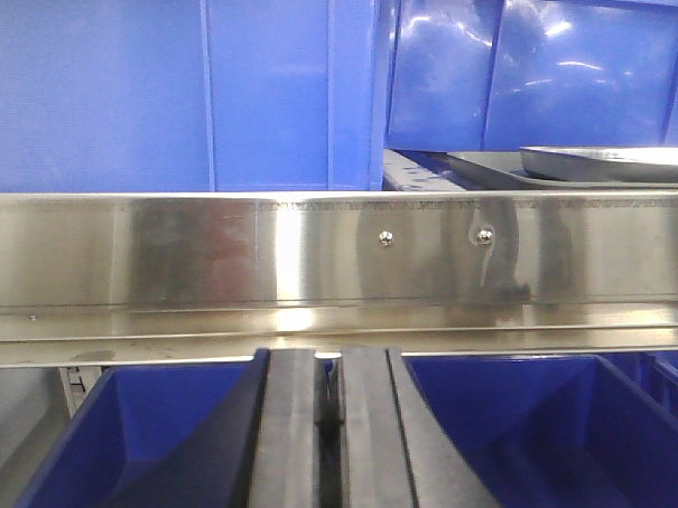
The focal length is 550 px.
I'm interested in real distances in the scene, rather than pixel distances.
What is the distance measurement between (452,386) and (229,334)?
70.4cm

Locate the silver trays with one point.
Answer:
(601, 163)

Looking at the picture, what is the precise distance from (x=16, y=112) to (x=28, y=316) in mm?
107

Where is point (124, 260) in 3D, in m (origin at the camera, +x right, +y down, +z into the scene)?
(-0.115, 0.003, 0.295)

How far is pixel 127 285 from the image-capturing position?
11.73 inches

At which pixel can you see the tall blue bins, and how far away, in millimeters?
(533, 68), 587 millimeters

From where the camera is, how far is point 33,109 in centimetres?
28.3

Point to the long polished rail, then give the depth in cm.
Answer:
[309, 254], 30.6 cm

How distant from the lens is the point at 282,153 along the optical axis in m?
0.30

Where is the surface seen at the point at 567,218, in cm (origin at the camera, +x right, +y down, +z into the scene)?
(12.6, -2.0, 31.2)

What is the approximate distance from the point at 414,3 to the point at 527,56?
13.7 cm

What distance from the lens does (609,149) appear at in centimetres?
53.0

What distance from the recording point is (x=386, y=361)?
10.7cm

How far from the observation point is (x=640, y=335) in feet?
1.09

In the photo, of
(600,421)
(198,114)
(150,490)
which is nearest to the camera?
(150,490)

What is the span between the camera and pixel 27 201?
0.28 metres

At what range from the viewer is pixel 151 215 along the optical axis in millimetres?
291

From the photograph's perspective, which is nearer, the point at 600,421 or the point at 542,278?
the point at 542,278

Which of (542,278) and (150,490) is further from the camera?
(542,278)

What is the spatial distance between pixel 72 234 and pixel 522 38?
49.8 cm
